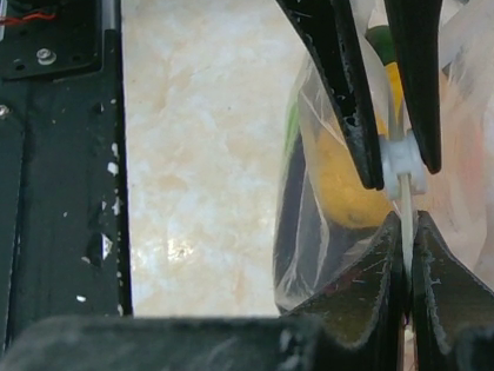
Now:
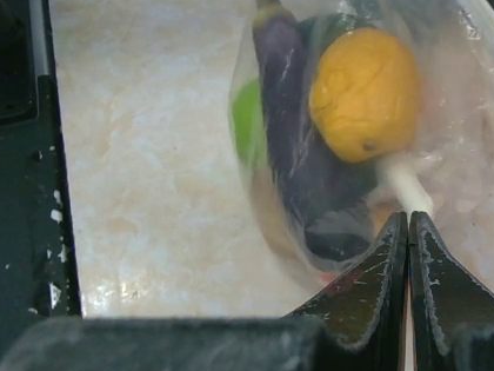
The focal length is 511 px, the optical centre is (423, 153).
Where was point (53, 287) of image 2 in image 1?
[105, 239]
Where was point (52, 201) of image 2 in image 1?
[109, 154]
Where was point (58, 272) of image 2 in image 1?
[111, 224]
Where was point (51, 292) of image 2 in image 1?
[103, 243]
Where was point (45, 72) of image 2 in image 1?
[111, 26]
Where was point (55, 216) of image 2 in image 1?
[112, 168]
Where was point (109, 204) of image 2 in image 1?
[163, 160]
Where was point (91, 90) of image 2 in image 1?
[153, 45]
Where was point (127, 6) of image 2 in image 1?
out of view
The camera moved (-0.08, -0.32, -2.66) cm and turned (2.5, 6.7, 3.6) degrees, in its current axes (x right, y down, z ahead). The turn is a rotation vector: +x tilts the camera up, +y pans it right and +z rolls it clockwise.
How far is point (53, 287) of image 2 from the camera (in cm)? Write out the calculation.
Same point in image 1: (105, 239)
Lens distortion: too large to triangulate
Depth: about 33.4 cm
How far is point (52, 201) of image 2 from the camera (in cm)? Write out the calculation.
Same point in image 1: (109, 154)
Lens distortion: too large to triangulate
Depth: about 36.9 cm
